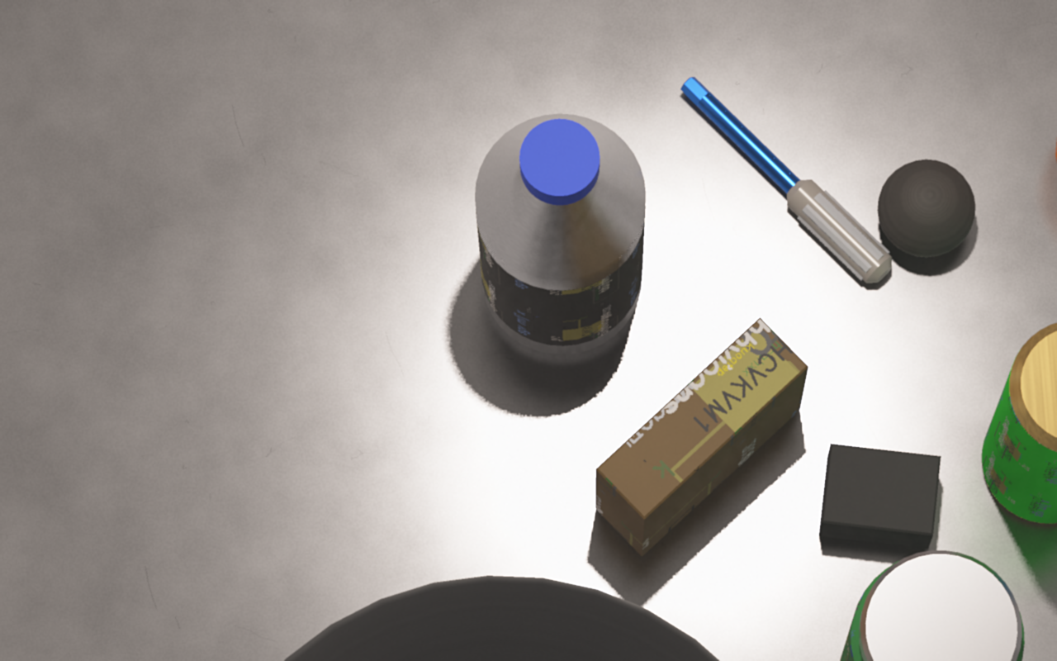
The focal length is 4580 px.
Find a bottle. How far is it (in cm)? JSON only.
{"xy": [561, 232], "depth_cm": 173.3}
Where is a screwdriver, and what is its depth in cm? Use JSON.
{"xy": [802, 194], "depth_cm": 186.8}
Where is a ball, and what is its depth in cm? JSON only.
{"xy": [926, 208], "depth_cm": 184.1}
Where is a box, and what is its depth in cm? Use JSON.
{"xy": [700, 436], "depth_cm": 178.2}
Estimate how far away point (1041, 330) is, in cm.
173.3
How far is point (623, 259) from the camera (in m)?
1.76
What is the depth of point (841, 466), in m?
1.83
